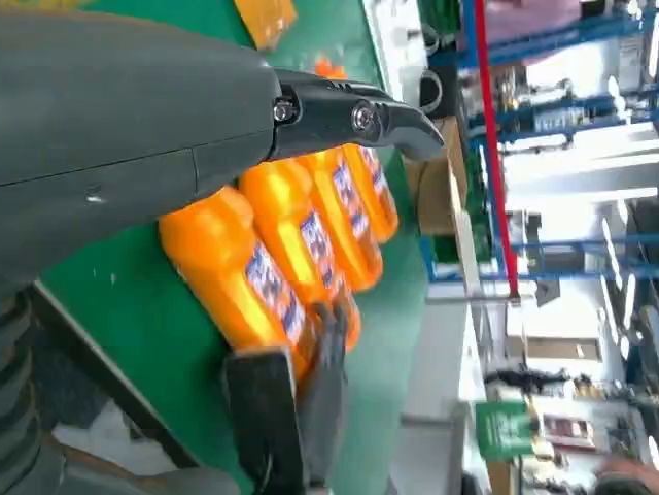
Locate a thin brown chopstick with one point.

no thin brown chopstick visible

Give the pixel coordinates of any bottles.

(238, 279)

